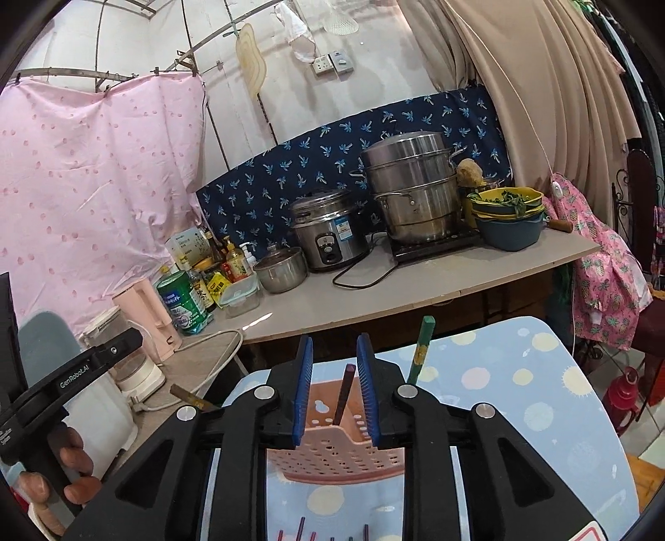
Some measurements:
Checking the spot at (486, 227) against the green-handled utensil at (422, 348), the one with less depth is the green-handled utensil at (422, 348).
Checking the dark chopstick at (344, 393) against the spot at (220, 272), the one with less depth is the dark chopstick at (344, 393).
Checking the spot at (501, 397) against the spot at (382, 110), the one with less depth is the spot at (501, 397).
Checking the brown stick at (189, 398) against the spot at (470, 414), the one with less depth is the spot at (470, 414).
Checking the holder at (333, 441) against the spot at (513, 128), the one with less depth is the holder at (333, 441).
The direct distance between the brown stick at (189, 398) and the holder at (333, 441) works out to 6.0 in.
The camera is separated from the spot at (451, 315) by 26.7 in.
